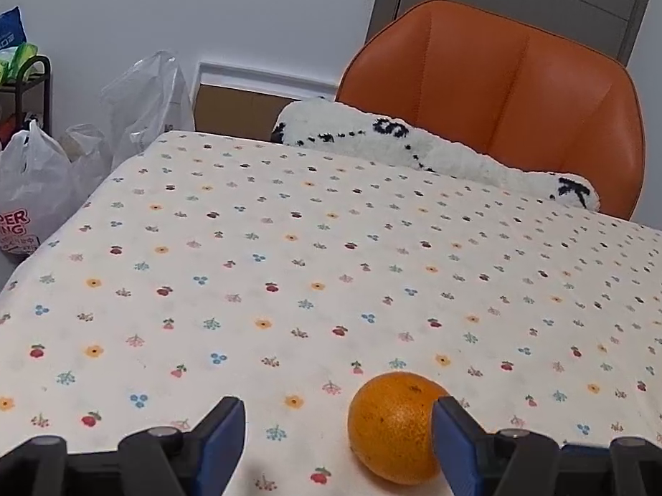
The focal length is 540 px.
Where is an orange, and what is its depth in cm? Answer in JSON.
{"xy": [388, 418], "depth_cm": 17.8}
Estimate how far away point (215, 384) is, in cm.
21.3
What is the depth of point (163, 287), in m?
0.258
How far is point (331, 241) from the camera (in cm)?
33.1
